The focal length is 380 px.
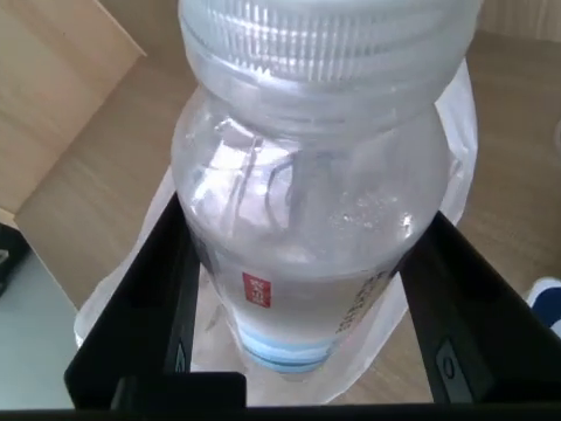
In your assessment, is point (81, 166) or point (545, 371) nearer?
point (545, 371)

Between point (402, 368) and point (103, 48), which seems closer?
point (402, 368)

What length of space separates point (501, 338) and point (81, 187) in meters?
0.542

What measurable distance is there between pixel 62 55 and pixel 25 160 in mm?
162

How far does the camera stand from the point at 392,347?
0.964 ft

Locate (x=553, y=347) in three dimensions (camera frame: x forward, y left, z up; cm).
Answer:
(7.2, -5.0, -2.5)

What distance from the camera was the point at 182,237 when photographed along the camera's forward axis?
9.7 cm

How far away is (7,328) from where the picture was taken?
4.940 feet

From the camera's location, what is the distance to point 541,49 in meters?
0.354

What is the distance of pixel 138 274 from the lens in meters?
0.086

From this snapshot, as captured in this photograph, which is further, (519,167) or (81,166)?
(81,166)

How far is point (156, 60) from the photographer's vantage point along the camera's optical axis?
576 millimetres

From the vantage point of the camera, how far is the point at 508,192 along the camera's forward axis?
315 millimetres

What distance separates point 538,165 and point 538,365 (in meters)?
0.302

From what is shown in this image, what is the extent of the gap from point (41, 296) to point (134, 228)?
139.5cm

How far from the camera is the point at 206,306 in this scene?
35.0cm

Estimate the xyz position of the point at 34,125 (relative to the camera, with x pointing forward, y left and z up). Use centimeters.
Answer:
(52.5, 35.4, 12.2)

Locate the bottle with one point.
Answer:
(314,199)
